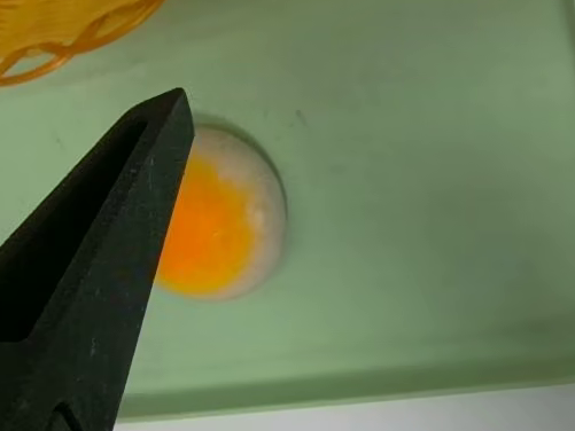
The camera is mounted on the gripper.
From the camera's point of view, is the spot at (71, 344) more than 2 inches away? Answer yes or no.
Yes

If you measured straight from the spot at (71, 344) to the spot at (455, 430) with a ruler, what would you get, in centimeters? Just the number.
25.2

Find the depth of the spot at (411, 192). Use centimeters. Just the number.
27.2

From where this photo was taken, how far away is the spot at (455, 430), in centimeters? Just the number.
30.6

